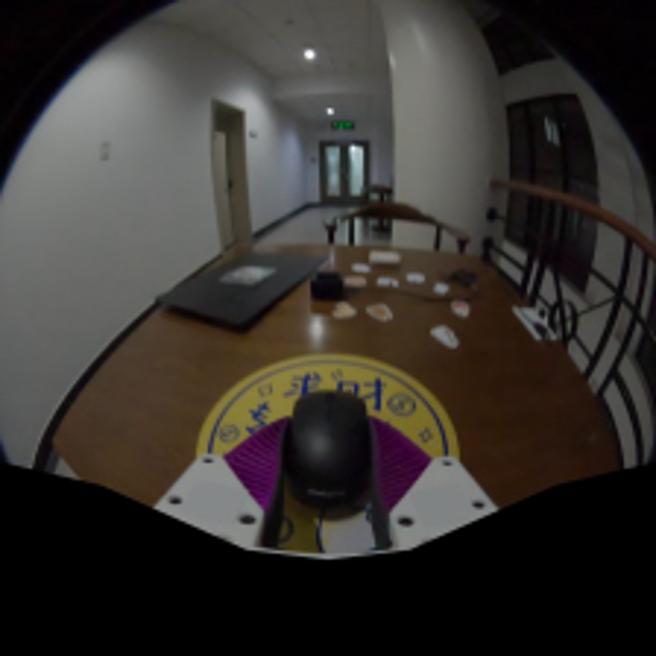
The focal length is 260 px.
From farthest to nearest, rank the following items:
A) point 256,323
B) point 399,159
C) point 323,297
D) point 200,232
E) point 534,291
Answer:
point 200,232 → point 399,159 → point 534,291 → point 323,297 → point 256,323

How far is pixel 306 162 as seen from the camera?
5853 mm

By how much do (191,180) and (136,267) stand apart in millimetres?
1085

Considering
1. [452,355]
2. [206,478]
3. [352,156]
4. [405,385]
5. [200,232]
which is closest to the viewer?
[206,478]

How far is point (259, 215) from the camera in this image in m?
3.824

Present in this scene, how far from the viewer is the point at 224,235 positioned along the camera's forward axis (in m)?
3.274

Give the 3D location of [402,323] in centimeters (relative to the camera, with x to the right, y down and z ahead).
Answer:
(10.2, -0.5, 34.5)

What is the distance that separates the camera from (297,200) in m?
5.707

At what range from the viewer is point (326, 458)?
0.118m

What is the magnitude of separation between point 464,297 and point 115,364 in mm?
578

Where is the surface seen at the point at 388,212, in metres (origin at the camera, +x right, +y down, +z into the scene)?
(0.316, -0.609, 1.241)

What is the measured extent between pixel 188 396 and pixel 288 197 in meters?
5.683

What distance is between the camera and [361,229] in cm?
434.0

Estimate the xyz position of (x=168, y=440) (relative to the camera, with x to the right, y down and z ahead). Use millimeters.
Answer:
(-147, 105, 184)

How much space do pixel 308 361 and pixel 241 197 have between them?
147.81 inches

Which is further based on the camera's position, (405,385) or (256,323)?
(256,323)

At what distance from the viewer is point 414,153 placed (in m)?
1.253

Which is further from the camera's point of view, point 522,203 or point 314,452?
point 522,203

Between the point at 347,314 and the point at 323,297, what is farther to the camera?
the point at 323,297

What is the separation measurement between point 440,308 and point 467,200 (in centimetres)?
124.5

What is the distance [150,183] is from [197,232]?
2.920 ft

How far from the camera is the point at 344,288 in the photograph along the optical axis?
44.1 centimetres

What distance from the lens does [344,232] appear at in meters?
4.196
